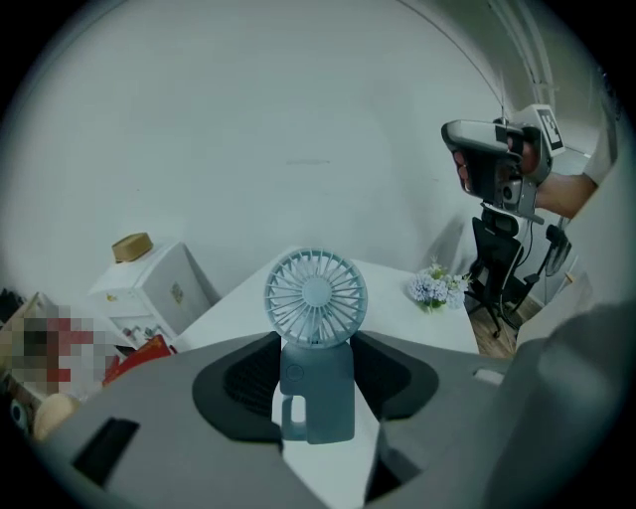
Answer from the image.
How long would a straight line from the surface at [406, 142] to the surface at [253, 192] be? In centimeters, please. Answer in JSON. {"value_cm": 65.3}
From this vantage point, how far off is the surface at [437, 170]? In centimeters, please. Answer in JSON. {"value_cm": 50.1}
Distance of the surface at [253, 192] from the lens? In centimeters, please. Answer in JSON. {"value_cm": 50.5}
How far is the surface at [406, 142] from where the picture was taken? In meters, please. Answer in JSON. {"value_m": 0.485}
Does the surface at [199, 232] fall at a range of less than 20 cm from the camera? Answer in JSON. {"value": false}
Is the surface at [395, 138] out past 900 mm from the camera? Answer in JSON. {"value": false}
